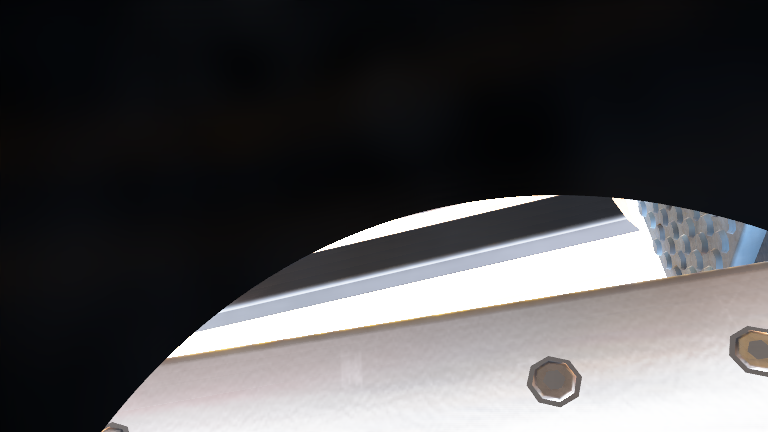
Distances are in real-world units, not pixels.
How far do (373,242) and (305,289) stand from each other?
0.029 m

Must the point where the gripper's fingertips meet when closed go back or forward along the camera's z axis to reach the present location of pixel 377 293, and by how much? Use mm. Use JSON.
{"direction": "forward", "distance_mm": 209}

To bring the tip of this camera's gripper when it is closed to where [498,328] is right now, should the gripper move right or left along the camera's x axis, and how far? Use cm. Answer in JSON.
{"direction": "right", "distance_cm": 1.7}

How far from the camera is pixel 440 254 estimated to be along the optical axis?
0.236m

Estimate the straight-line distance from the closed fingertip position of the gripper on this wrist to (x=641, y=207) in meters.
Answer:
0.055

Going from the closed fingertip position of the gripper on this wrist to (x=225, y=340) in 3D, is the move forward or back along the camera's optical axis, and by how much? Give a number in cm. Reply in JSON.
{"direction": "forward", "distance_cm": 22.4}

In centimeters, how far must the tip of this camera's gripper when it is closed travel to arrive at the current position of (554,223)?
12.5

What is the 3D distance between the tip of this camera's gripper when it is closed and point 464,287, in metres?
0.228

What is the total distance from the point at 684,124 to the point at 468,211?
0.279 m

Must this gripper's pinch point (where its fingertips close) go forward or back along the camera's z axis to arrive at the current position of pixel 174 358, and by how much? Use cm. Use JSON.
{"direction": "back", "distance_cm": 5.7}

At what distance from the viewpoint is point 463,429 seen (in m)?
0.061

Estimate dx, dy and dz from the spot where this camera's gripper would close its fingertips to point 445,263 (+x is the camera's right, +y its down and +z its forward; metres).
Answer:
(0.027, 0.038, 0.108)

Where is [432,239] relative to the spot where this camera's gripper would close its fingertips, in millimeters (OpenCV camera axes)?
(22, 30, 111)

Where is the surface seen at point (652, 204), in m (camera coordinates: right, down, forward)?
(0.044, -0.002, 0.114)

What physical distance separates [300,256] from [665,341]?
0.052 m

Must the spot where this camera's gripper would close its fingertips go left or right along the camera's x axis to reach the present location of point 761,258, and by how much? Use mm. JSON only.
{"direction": "right", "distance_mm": 51}

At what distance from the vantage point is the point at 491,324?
67 millimetres

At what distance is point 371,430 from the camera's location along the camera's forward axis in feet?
0.206

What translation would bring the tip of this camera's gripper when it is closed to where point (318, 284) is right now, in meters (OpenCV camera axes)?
(-0.017, 0.045, 0.109)
